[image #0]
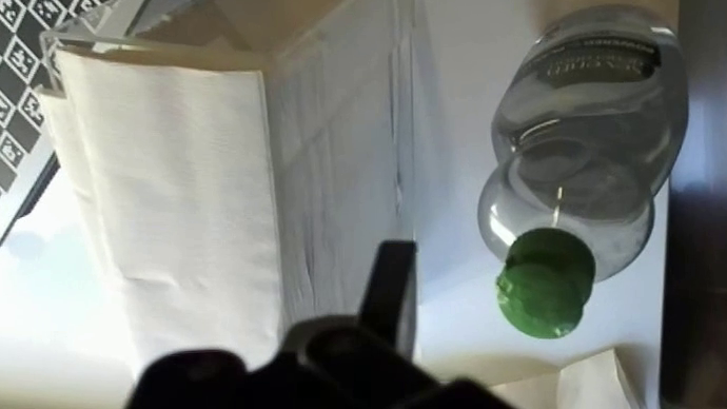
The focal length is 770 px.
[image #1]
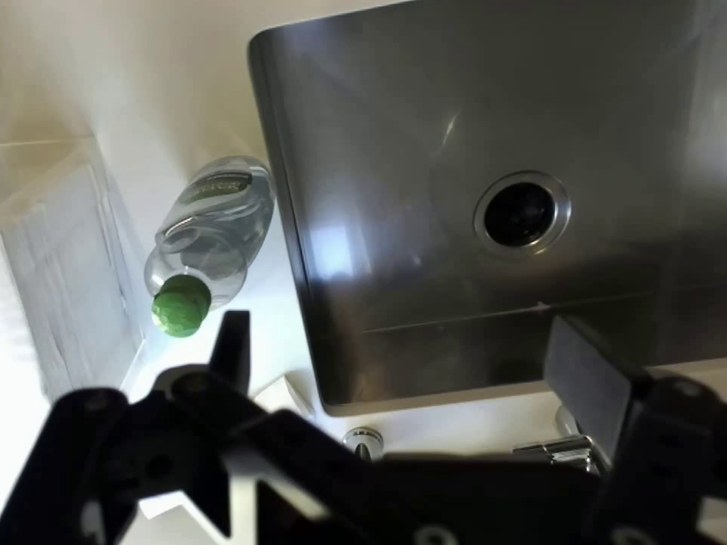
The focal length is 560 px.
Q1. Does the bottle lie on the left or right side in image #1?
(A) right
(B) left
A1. B

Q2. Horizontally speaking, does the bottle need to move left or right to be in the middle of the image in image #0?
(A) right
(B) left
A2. B

